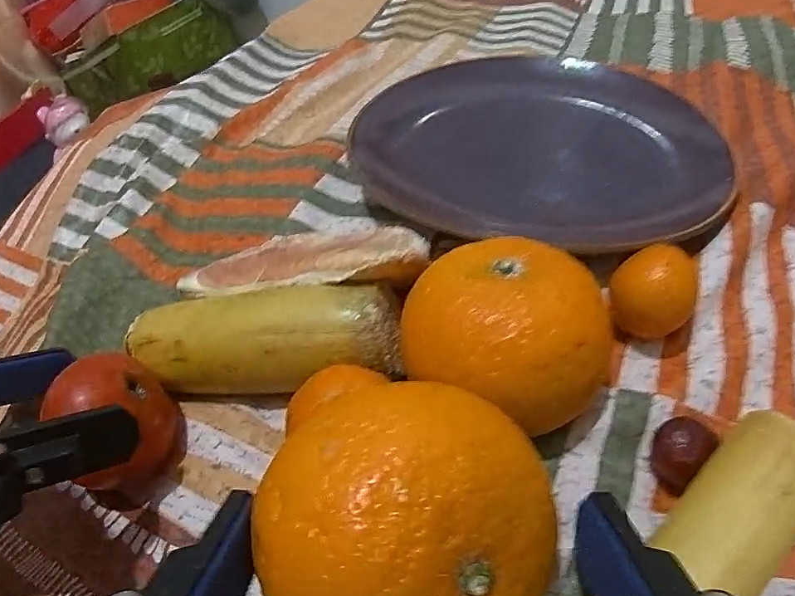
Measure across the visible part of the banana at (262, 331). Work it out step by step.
True span ≈ 3.5 cm
Edge pixels: (258, 291), (268, 392)
Apparent span = √((268 - 258)² + (392 - 291)²) = 101 px
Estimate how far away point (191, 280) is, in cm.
19.0
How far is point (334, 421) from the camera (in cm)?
9.4
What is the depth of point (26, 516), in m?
0.142
